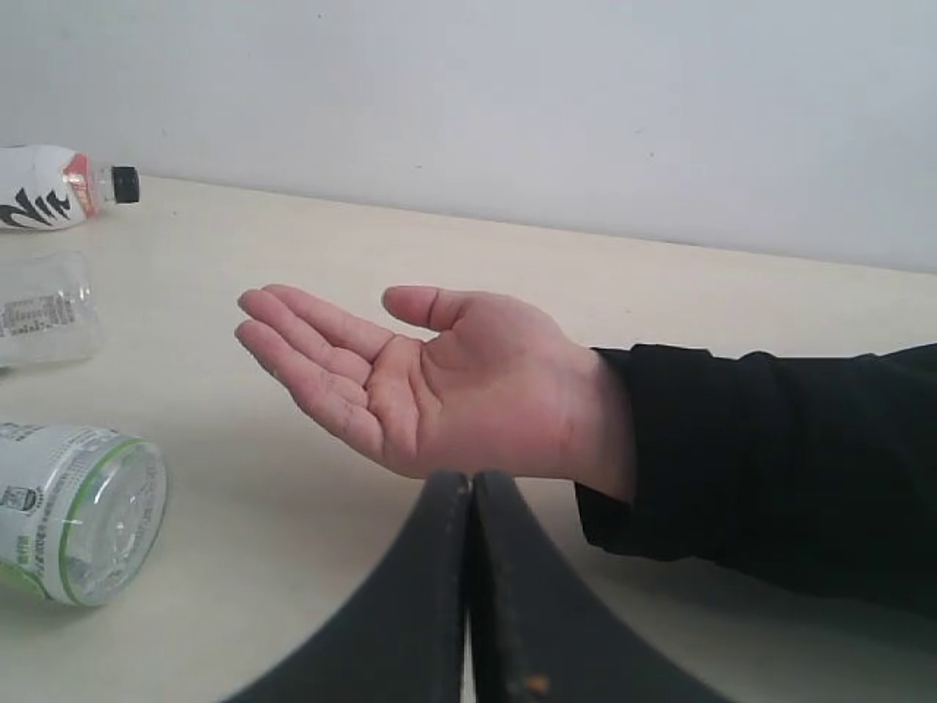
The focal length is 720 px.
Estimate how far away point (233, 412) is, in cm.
42.7
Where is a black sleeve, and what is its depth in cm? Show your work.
Pixel: (788, 469)
Endpoints: (756, 353), (756, 576)
Span in pixels = 576 - 353 = 223 px
Actual span ~ 8.4 cm
Depth = focal length * actual span / span in pixels = 720 * 8.4 / 223 = 27.1 cm
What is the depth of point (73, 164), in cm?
60.1
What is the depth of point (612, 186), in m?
0.680
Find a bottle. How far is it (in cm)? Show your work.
Pixel: (53, 186)
Endpoints: (69, 150), (69, 226)
Span in pixels = 226 - 150 = 76 px
Actual span ~ 6.3 cm
Depth = focal length * actual span / span in pixels = 720 * 6.3 / 76 = 59.7 cm
